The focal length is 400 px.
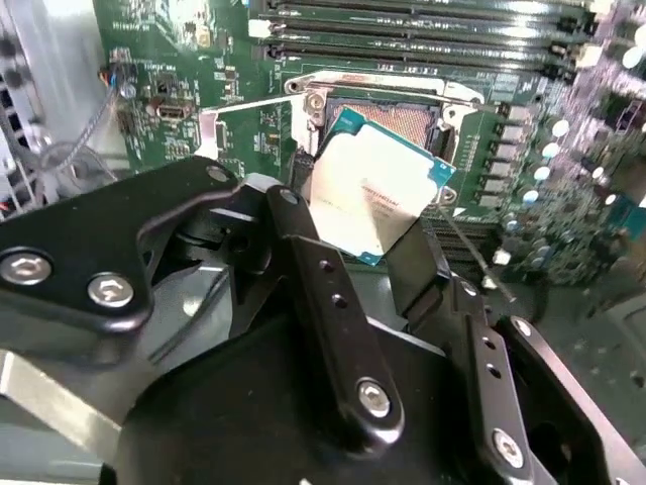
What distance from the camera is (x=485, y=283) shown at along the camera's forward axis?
0.253 metres

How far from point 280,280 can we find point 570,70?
0.176m

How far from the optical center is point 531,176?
0.730ft

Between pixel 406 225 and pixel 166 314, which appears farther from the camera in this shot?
pixel 166 314

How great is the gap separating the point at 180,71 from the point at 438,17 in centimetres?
12.9

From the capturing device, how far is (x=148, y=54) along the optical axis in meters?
0.199

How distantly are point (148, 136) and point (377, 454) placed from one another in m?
0.215

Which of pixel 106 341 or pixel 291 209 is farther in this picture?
pixel 291 209

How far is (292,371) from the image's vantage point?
70 mm

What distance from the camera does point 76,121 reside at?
23.6 cm

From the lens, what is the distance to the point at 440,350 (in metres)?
0.098

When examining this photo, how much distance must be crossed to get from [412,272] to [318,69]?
0.385ft

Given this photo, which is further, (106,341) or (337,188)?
(337,188)

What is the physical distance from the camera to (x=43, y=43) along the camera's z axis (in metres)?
0.212

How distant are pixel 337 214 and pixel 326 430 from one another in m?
0.095

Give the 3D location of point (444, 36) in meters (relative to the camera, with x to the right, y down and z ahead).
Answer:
(0.058, -0.096, 0.187)

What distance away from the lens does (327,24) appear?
0.185m

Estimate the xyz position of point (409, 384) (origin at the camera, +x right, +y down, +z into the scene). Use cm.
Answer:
(1.8, 2.9, 8.0)

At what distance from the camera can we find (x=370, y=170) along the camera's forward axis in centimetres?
14.1

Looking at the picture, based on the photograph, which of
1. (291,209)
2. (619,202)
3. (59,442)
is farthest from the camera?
(619,202)

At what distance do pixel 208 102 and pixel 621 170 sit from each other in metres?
0.230

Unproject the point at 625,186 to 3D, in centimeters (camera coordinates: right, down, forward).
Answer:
(16.6, -2.9, 21.6)

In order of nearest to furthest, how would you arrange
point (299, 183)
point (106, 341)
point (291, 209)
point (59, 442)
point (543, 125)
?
point (106, 341), point (291, 209), point (299, 183), point (59, 442), point (543, 125)
